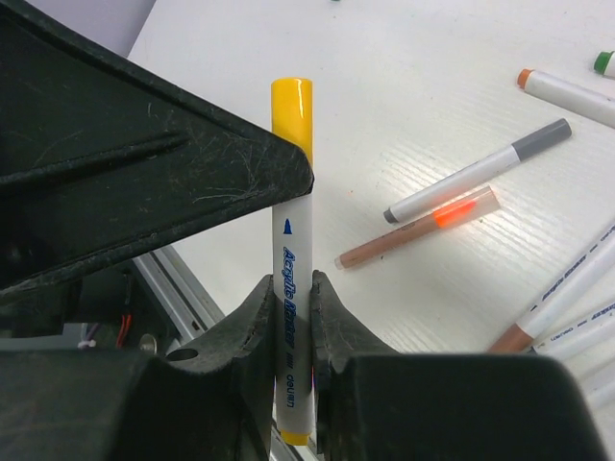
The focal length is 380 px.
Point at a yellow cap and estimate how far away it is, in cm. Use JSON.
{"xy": [291, 93], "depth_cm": 10.9}
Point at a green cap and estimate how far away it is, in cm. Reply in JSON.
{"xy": [599, 67], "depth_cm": 21.7}
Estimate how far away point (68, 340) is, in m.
0.49
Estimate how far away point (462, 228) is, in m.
0.24
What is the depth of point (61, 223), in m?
0.09
